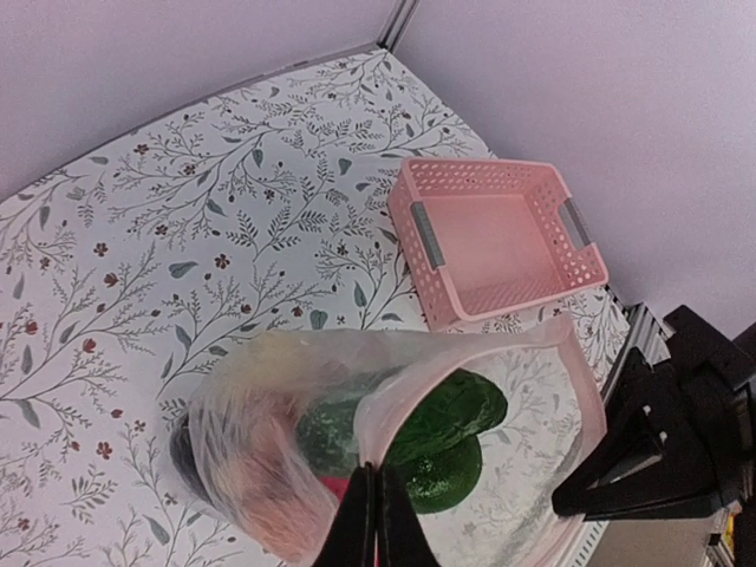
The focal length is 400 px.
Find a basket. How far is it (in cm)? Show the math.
Position in the image: (491, 233)
Edges: (473, 159), (519, 308)
Span in pixels = sqrt((519 - 473)**2 + (308 - 159)**2) = 156 px
True span ~ 21.7 cm
Depth = focal length * true span / span in pixels = 400 * 21.7 / 156 = 55.6 cm
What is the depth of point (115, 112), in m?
0.41
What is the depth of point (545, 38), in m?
0.53
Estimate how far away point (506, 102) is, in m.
0.65
